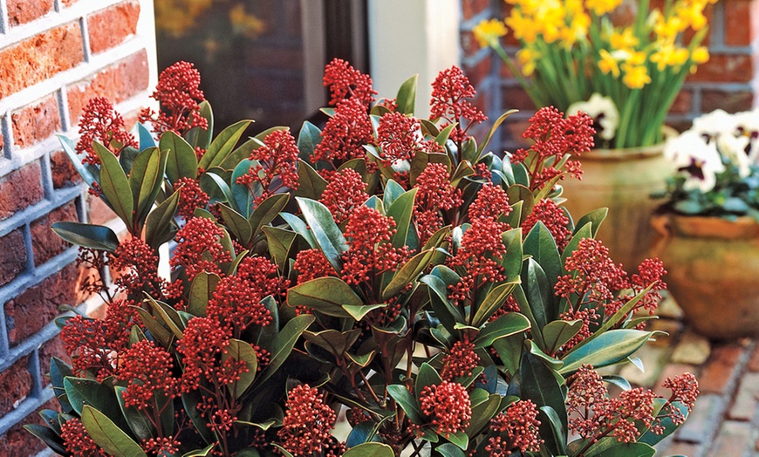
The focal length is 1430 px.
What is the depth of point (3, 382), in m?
1.388
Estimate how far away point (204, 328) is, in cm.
118.8
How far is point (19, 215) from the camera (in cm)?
139.3
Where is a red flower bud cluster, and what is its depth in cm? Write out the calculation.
Location: (555, 144)
Endpoints: (529, 187), (583, 112)
Size in pixels = √((583 - 529)² + (187 - 112)²) = 92 px
Actual size ≈ 8.5 cm
Distance from the camera = focal length × actual size / size in pixels = 1430 × 8.5 / 92 = 132.1 cm
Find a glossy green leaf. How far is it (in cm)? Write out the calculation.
Location: (606, 349)
Endpoints: (559, 370), (652, 332)
Size in pixels = √((652 - 559)² + (370 - 332)²) = 100 px
Actual size ≈ 8.7 cm
Distance from the camera = focal length × actual size / size in pixels = 1430 × 8.7 / 100 = 124.4 cm
